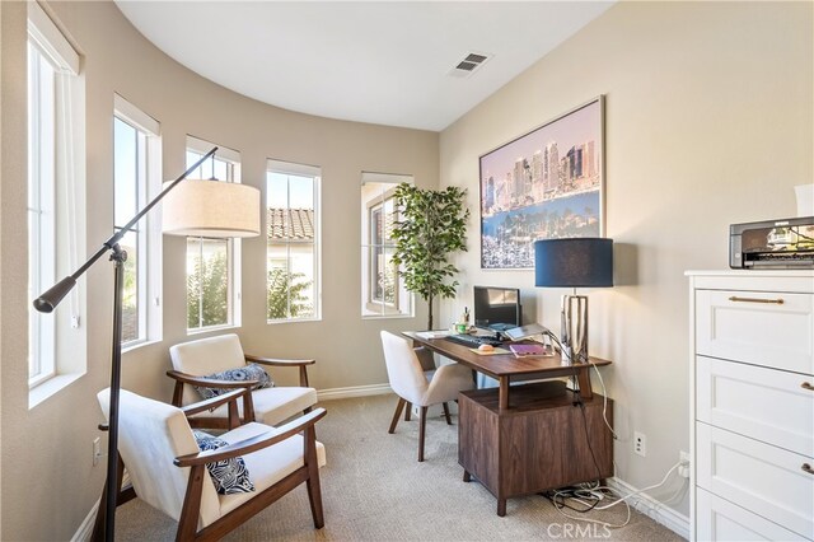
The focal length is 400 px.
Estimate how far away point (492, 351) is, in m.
2.73
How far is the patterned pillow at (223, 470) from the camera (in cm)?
175.7
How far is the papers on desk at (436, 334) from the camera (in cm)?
352.0
